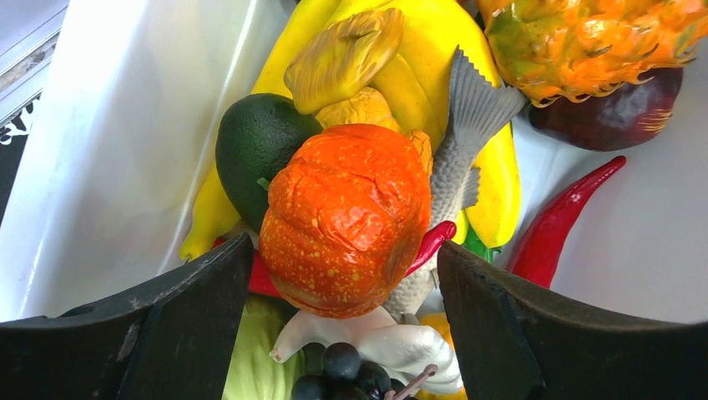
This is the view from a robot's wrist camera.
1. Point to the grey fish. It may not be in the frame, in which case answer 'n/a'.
(459, 158)
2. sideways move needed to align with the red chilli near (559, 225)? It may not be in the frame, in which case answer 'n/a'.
158 millimetres to the right.
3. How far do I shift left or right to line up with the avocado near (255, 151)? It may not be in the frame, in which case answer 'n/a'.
40 millimetres to the left.
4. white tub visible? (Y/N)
Y.
